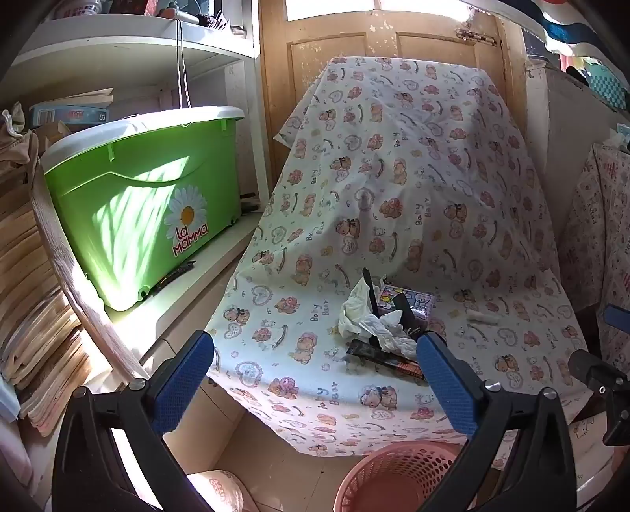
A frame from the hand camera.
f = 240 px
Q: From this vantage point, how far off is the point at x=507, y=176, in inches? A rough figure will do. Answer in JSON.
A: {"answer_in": 13}
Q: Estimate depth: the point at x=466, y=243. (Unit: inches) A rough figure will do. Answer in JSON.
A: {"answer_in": 12}
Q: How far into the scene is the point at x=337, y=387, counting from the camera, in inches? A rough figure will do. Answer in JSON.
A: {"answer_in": 9}
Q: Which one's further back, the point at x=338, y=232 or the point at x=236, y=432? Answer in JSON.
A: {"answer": "point at x=236, y=432"}
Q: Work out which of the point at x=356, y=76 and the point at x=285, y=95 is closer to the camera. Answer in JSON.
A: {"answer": "point at x=356, y=76"}
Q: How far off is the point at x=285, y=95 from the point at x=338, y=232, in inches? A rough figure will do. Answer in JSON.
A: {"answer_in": 21}
